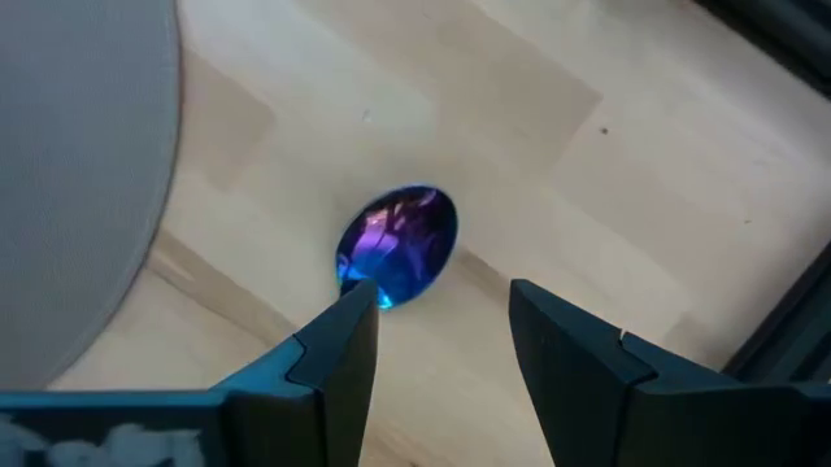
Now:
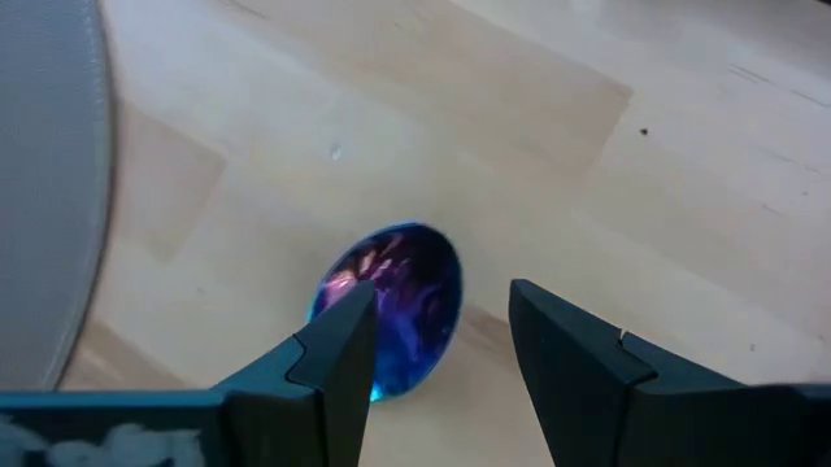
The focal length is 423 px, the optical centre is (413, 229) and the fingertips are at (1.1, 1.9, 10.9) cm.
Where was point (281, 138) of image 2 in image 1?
[323, 101]
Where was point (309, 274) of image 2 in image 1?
[339, 212]
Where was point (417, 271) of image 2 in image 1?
[426, 222]
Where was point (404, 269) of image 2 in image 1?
[416, 217]
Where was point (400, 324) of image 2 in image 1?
[411, 254]
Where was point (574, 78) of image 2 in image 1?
[559, 80]
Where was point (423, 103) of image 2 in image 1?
[439, 86]
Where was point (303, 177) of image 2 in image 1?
[339, 135]
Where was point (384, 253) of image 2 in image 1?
[402, 208]
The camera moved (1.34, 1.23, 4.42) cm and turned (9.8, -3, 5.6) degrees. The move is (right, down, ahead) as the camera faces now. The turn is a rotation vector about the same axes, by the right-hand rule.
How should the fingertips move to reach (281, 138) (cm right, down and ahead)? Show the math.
In image 1: (323, 101)
Lens distortion: small
Corrected for the turn = (323, 101) rotated by (-9.8, 3, -5.6) degrees = (341, 185)
Parallax in x = 341 - 281 = 60 px
Pixels from centre = 341 - 413 = -72 px
Depth = (focal length · move right - pixels from centre · move ahead) / parallax = (423 · 1.34 - (-72) · 4.42) / 60 = (566.82 - (-318.24)) / 60 = 885.06 / 60 = 14.8 cm
Right of the camera = (x - centre x) · depth / focal length = (281 - 413) · 14.8 / 423 = -4.6 cm
Down from the camera = (y - centre y) · depth / focal length = (138 - 229) · 14.8 / 423 = -3.2 cm
Offset = (right, down, depth) - fingertips = (-4.6, -3.2, 14.8) - (1.1, 1.9, 10.9) = (-5.7, -5.1, 3.9) cm
Between the fingers? no
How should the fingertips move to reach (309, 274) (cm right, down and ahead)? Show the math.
In image 1: (339, 212)
Lens distortion: small
Corrected for the turn = (339, 212) rotated by (-9.8, 3, -5.6) degrees = (363, 291)
Parallax in x = 363 - 309 = 54 px
Pixels from centre = 363 - 413 = -50 px
Depth = (focal length · move right - pixels from centre · move ahead) / parallax = (423 · 1.34 - (-50) · 4.42) / 54 = (566.82 - (-221)) / 54 = 787.82 / 54 = 14.6 cm
Right of the camera = (x - centre x) · depth / focal length = (309 - 413) · 14.6 / 423 = -3.6 cm
Down from the camera = (y - centre y) · depth / focal length = (274 - 229) · 14.6 / 423 = 1.6 cm
Offset = (right, down, depth) - fingertips = (-3.6, 1.6, 14.6) - (1.1, 1.9, 10.9) = (-4.7, -0.3, 3.7) cm
Between the fingers? no
